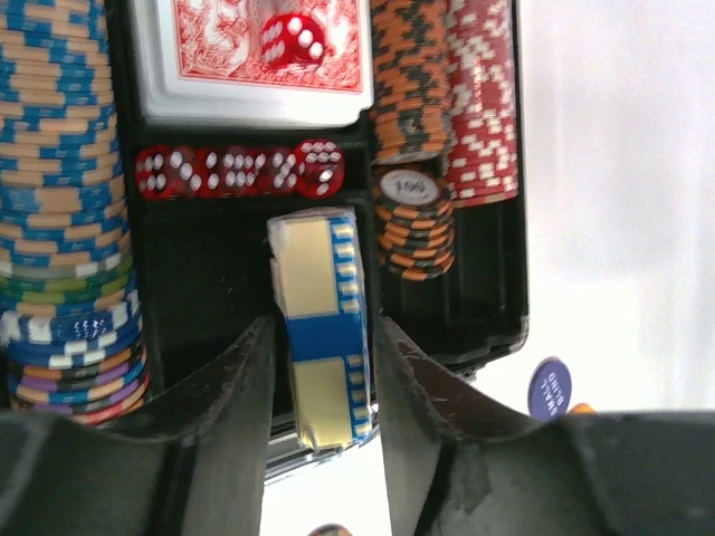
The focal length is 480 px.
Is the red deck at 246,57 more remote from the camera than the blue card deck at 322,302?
yes

